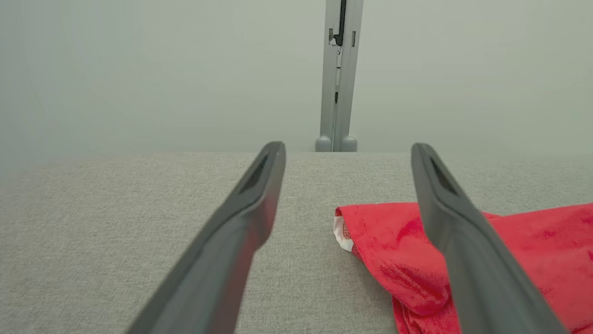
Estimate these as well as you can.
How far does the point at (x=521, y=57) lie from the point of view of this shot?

Approx. 703 mm

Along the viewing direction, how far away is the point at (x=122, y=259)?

Approx. 295 mm

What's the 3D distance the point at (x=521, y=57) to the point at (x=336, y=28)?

Approx. 477 mm

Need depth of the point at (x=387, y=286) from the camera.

Approx. 227 mm

